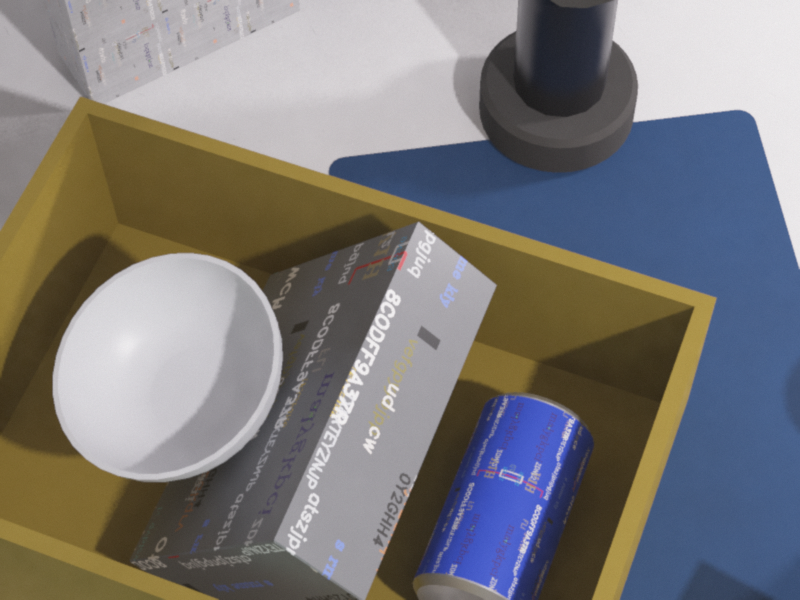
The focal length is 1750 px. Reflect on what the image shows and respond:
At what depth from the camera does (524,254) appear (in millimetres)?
957

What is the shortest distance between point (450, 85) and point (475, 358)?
0.208 m

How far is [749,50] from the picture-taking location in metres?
1.174

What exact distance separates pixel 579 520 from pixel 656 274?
0.175m

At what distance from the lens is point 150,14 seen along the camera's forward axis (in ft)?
3.657

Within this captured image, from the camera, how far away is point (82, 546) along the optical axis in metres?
0.998

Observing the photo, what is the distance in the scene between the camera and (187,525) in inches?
36.30

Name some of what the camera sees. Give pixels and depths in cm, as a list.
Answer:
- box [329,427]: 87.0 cm
- bowl [168,368]: 97.0 cm

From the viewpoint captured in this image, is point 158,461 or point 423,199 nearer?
point 158,461

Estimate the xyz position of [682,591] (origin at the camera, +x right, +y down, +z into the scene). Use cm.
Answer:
(15.8, 16.3, 98.3)

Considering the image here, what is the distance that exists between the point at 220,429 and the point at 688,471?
0.906ft

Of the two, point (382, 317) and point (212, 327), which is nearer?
point (382, 317)

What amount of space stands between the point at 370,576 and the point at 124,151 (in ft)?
1.022

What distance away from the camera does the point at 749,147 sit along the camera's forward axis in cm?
113.4

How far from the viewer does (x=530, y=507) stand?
0.939 metres

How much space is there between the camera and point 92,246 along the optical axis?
1.078 metres

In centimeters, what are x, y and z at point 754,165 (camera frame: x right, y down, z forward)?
(22.8, -8.6, 112.7)

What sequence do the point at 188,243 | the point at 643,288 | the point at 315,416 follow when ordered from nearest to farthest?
the point at 315,416, the point at 643,288, the point at 188,243
